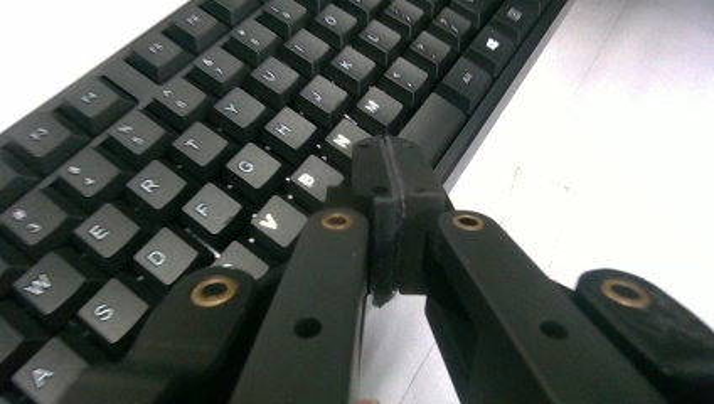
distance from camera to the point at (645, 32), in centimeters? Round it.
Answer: 20 centimeters
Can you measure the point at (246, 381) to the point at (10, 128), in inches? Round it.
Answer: 5 inches
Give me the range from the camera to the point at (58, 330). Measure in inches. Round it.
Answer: 4 inches
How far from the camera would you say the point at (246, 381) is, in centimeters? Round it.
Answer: 5 centimeters
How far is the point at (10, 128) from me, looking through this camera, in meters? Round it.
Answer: 0.12 meters
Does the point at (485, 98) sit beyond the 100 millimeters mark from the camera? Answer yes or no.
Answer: yes
